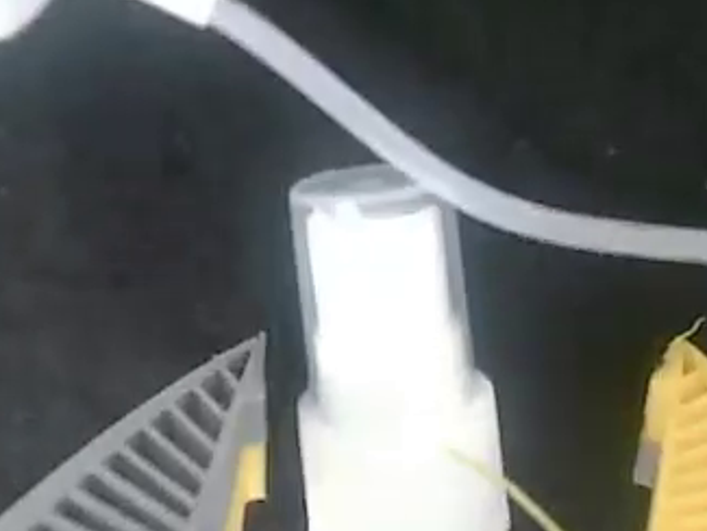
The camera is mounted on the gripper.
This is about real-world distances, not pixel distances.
Tell me how far it is between pixel (427, 353) and pixel (16, 357). Answer: 5.7 cm.
Tell me how far it is between pixel (701, 377) and pixel (397, 131). Answer: 5.1 cm.
Tell me how far it is between pixel (307, 133) and pixel (101, 264). Answer: 3.3 cm.
Less than 9 cm between the lens and pixel (16, 357)? Answer: No.
What distance is pixel (427, 353) from the camera at? Answer: 12.1 cm.
